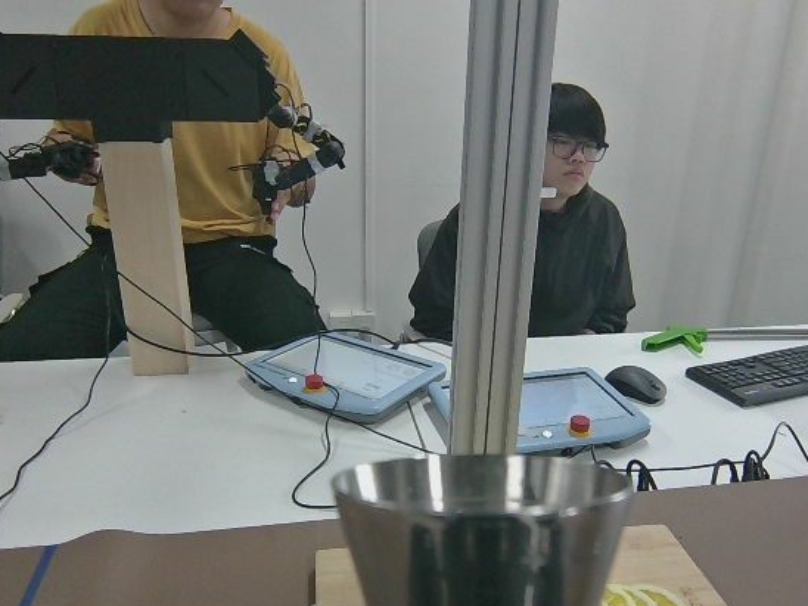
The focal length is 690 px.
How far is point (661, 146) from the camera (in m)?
2.630
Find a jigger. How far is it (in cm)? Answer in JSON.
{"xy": [471, 593], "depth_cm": 24.0}
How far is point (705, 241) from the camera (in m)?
2.786
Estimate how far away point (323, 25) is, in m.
2.212
